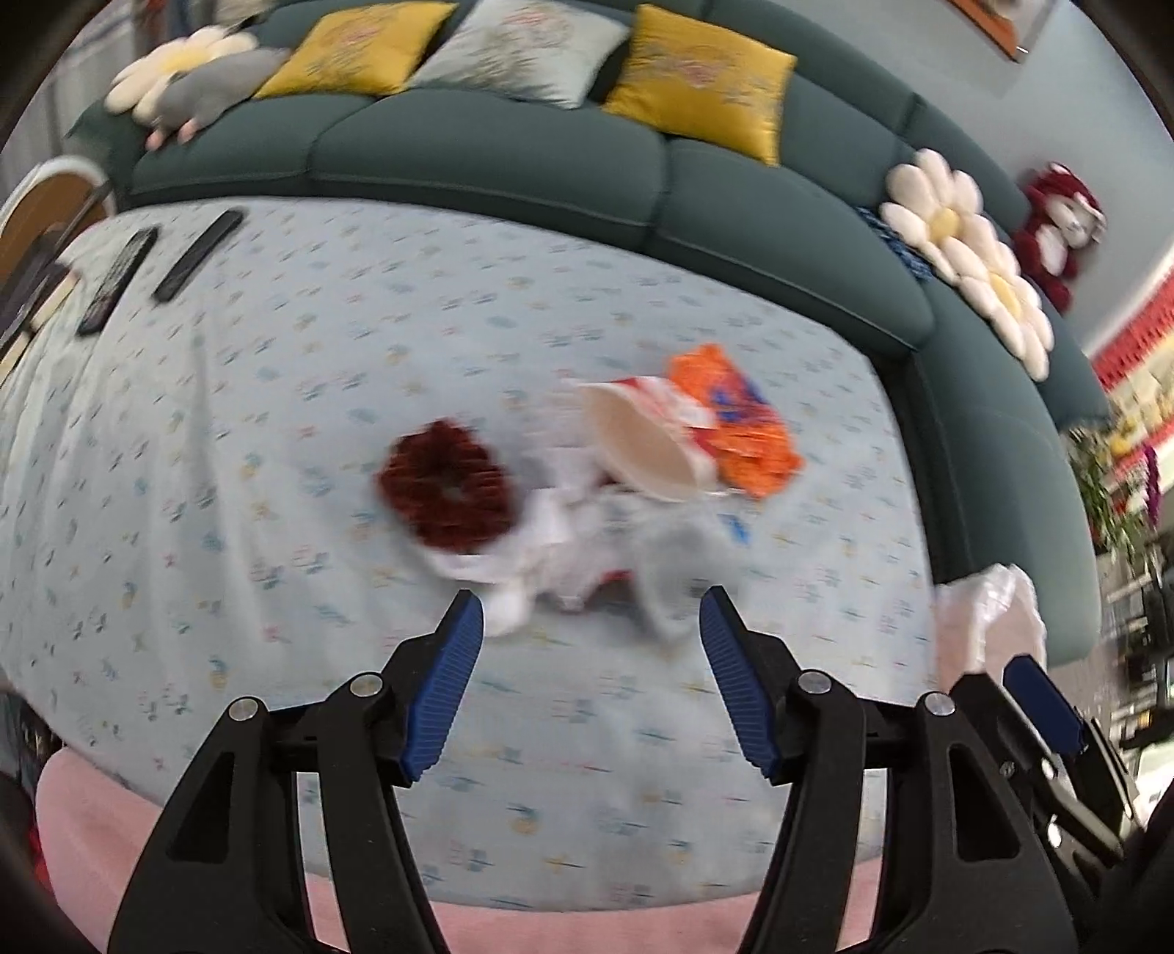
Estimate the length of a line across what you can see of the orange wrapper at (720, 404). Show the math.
True span: about 13.1 cm
Edge pixels: (684, 353), (780, 489)
Span in pixels = sqrt((780 - 684)^2 + (489 - 353)^2) = 166 px
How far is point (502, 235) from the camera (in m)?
0.408
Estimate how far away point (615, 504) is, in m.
0.248
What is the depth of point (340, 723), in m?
0.062
